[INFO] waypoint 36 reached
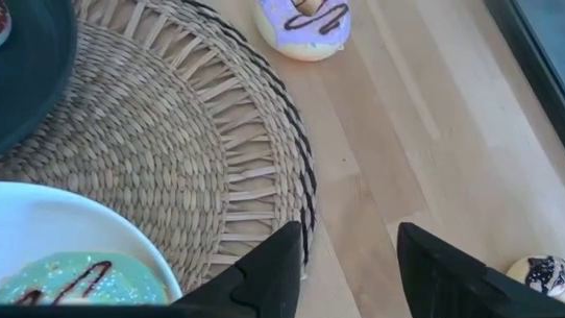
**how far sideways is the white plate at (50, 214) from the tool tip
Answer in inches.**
left: 6.5 inches

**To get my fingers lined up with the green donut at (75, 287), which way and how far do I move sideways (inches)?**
left: 5.1 inches

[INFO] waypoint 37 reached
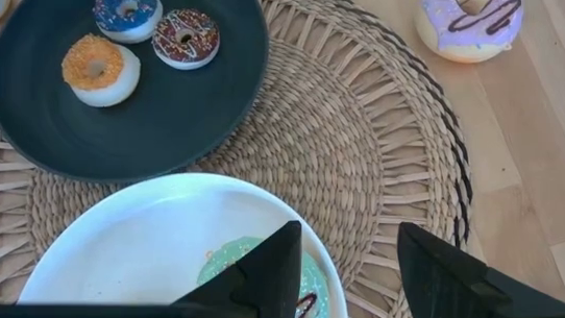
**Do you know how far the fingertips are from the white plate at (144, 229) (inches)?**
7.0 inches

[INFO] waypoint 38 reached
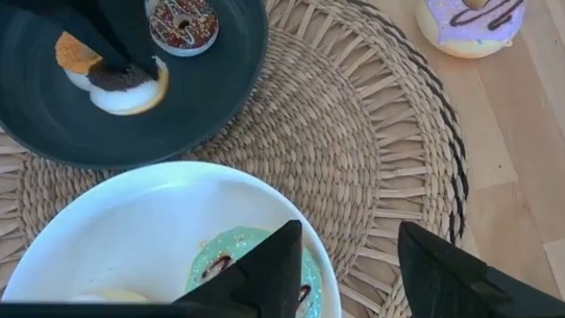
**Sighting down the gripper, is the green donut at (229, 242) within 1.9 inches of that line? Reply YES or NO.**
NO

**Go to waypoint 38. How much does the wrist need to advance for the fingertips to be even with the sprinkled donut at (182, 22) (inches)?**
6.9 inches

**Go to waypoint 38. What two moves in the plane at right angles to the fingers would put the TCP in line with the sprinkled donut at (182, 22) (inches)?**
left: 4.4 inches, up: 3.2 inches

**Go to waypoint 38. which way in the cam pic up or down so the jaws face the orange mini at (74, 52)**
up

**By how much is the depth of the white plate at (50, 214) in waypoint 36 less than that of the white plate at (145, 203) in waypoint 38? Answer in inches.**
1.4 inches

